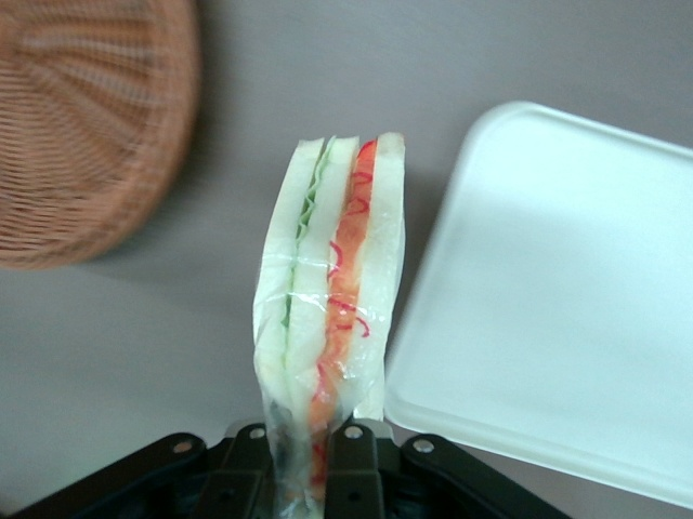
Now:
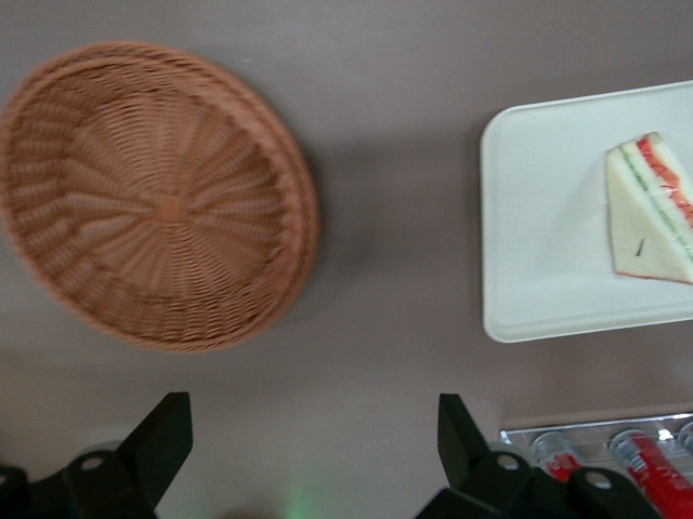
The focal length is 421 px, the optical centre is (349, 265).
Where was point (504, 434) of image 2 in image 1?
out of view
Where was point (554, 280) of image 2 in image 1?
[495, 369]
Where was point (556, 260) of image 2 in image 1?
[508, 343]
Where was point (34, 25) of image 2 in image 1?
out of view
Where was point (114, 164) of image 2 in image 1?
out of view
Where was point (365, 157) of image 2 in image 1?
[308, 87]
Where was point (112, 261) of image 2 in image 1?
out of view
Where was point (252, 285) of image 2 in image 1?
[84, 201]
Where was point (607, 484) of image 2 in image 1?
on the gripper
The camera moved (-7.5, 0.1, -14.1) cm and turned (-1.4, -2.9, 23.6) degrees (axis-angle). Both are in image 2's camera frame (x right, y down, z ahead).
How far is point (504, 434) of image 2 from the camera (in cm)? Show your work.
Match in image 1: out of view, so can't triangulate
Depth ≈ 56.7 cm
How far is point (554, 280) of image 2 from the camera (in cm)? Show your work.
Match in image 1: (495, 369)
Lens distortion: small
Corrected for the turn = (495, 369) rotated by (1.4, 2.9, -23.6) degrees = (546, 288)
Disparity in x = 546 - 554 = -8 px, too small to triangulate
Depth ≈ 47.2 cm
